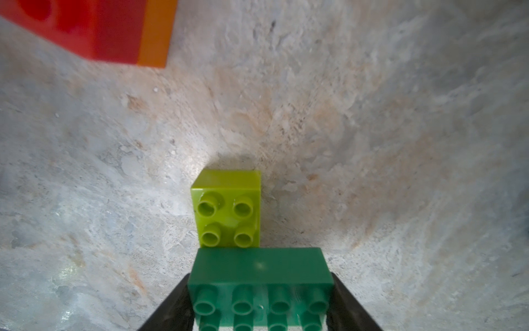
From the camera's perspective, does the hand sit right or left of the lime brick located at 229,209? Answer in JSON.
Answer: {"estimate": "right"}
Assuming the dark green lego brick located at 258,286 stays put, should the lime brick located at 229,209 be carried down or up in the picture to reach it? Answer in JSON.
Answer: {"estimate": "down"}
